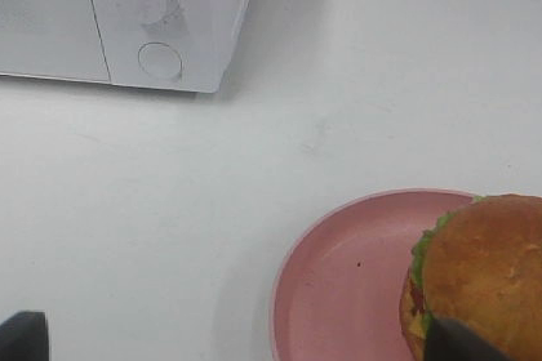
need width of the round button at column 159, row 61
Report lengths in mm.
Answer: ~34 mm
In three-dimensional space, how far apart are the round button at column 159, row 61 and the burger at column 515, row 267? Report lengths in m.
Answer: ~0.32 m
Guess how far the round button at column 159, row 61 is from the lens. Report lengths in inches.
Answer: ~20 in
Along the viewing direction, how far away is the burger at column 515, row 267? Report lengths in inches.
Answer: ~12 in
